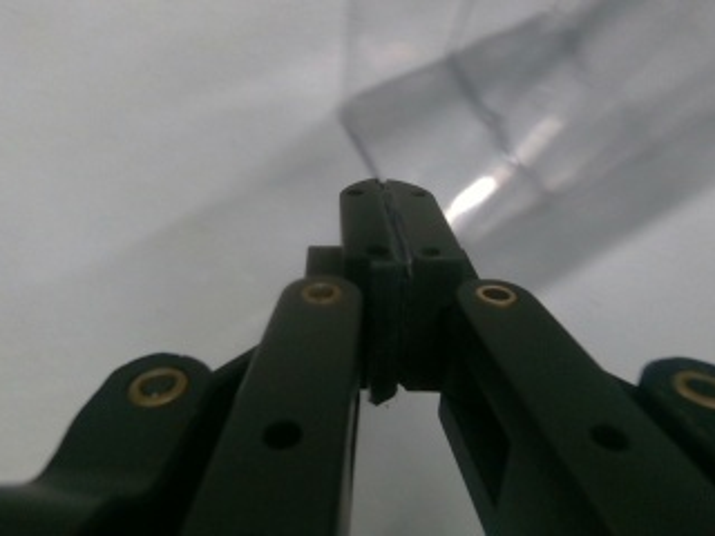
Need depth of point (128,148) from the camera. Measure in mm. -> around 138 millimeters
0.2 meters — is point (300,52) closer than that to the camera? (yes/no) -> yes
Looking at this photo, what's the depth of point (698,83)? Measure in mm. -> around 159 millimeters
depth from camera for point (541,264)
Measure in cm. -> around 13.8 centimeters
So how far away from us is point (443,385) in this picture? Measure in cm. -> around 9.0 centimeters
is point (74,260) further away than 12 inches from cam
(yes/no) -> no
